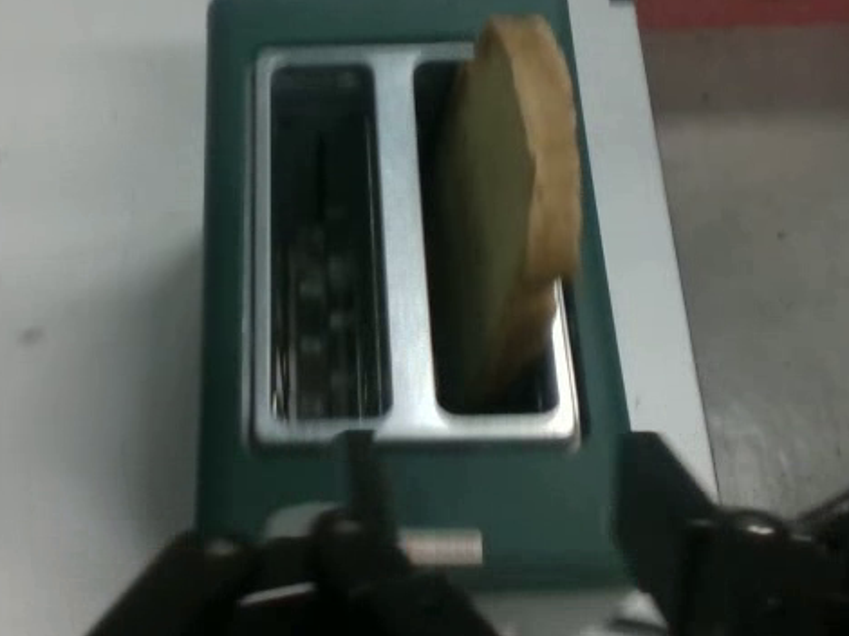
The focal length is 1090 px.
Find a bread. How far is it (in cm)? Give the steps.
Pixel: (512, 199)
Opposite edges: (495, 398), (523, 16)
Apparent size = sqrt((523 - 495)**2 + (398 - 16)**2) = 383 px
True size ~ 11.7 cm
Distance = focal length * true size / apparent size = 1090 * 11.7 / 383 = 33.3 cm
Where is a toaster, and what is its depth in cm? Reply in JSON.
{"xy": [224, 309], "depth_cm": 33.1}
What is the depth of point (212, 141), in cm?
36.2
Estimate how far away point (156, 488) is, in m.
0.482
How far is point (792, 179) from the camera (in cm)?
121.4
